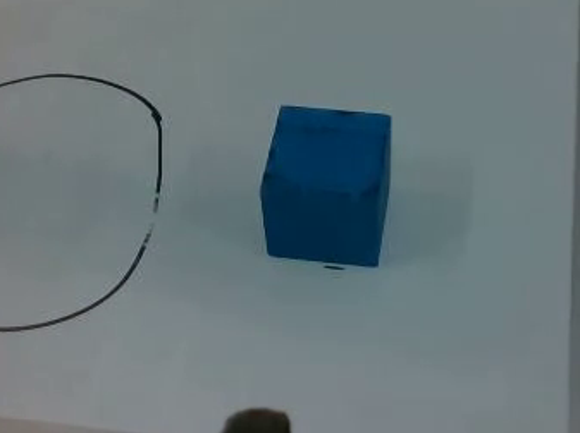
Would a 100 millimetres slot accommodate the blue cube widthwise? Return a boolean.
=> True
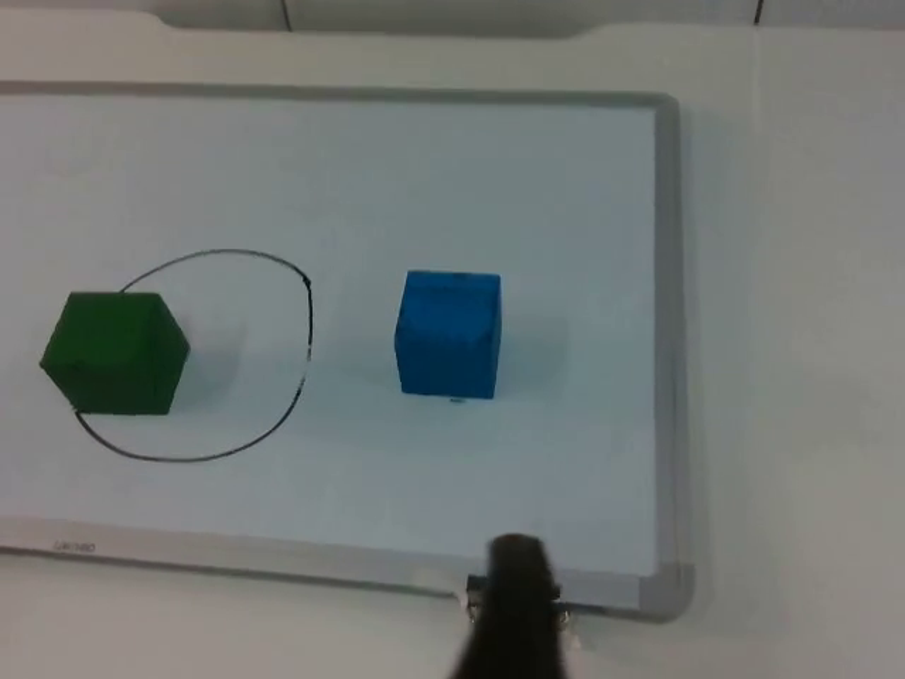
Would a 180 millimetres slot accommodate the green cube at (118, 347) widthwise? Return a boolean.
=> True
